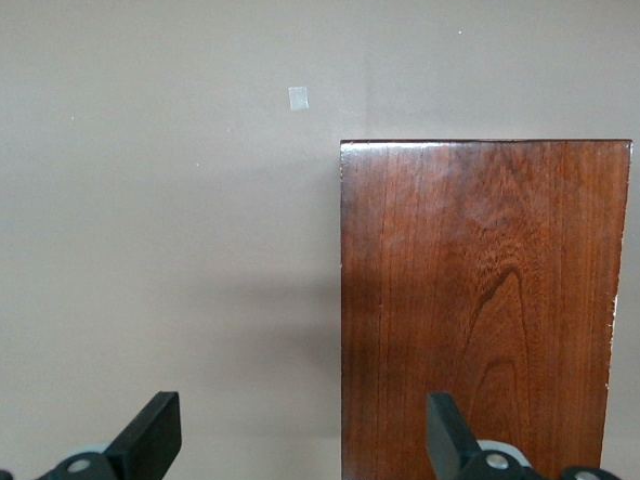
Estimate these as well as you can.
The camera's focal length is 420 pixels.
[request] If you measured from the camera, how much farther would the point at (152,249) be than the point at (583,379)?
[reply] 22.0 centimeters
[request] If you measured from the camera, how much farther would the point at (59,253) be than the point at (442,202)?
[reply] 24.3 centimeters
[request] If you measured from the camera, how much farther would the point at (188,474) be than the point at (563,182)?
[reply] 28.6 centimeters
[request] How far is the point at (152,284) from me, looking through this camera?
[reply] 61.5 centimeters
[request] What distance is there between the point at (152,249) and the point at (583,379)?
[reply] 55.2 centimeters
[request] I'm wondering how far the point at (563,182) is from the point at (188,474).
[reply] 65.9 centimeters
